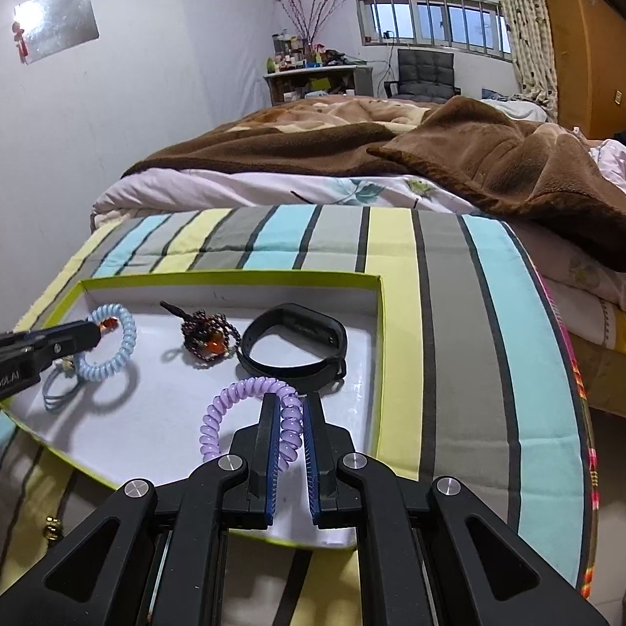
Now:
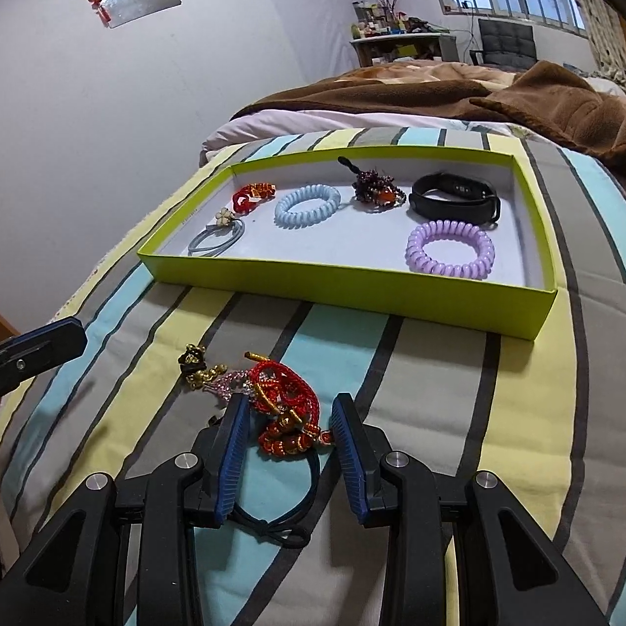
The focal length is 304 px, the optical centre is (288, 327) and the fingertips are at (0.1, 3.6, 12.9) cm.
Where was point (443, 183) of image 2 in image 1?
[286, 319]
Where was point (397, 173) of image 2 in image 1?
[238, 301]
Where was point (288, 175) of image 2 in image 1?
[133, 296]
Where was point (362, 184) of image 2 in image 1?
[187, 334]
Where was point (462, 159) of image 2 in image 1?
[317, 284]
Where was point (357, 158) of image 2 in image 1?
[195, 286]
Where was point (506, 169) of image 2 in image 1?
[371, 292]
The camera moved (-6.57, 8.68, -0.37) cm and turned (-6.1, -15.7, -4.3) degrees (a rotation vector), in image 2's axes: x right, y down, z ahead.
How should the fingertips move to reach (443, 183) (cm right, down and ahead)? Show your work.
Same point in image 1: (286, 319)
Lens distortion: too large to triangulate
Depth ≈ 19.0 cm
Right of the camera ≈ 11.8 cm
Down from the camera ≈ -10.9 cm
Offset = (right, down, depth) - fingertips = (11.8, -10.9, 19.0) - (0.1, 3.6, 12.9) = (11.7, -14.5, 6.1) cm
Between the fingers? no
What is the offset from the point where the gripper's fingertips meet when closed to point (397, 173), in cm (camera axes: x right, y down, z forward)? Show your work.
Same point in image 1: (238, 301)
Lens distortion: too large to triangulate
Depth ≈ 22.0 cm
Right of the camera ≈ 9.2 cm
Down from the camera ≈ -12.9 cm
Offset = (right, down, depth) - fingertips = (9.2, -12.9, 22.0) - (0.1, 3.6, 12.9) = (9.1, -16.5, 9.1) cm
Between the fingers? no
